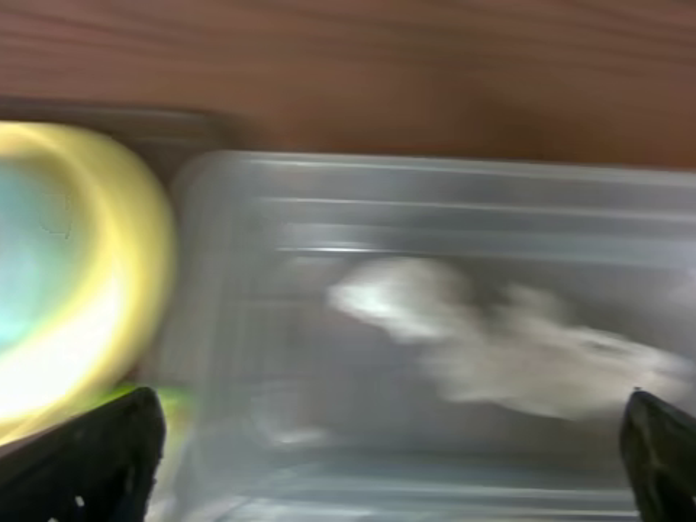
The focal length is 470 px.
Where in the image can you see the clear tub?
[506, 218]

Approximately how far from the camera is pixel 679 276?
0.271 meters

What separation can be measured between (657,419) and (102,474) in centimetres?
9.7

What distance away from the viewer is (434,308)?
0.277 meters

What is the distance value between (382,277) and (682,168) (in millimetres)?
213

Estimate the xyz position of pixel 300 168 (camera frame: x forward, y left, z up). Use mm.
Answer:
(201, 19, 39)

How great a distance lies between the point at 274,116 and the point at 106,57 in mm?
135

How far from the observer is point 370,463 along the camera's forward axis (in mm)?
256

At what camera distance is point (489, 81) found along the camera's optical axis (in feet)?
1.054

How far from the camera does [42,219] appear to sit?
24.5 cm

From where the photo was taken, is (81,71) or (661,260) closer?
(661,260)

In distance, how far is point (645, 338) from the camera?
10.35 inches

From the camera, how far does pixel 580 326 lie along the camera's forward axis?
26.8 cm

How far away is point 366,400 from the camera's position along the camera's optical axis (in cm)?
26.5

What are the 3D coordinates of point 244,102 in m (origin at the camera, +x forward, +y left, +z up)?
(0.328, 0.070, 0.109)

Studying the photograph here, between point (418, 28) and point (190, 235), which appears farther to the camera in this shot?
point (418, 28)

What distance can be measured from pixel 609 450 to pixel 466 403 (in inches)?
3.24

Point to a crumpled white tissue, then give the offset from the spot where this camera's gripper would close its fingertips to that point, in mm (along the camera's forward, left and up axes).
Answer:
(506, 337), offset (175, -86, -10)

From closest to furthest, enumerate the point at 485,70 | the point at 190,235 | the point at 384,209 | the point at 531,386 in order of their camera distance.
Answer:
the point at 384,209 < the point at 531,386 < the point at 190,235 < the point at 485,70
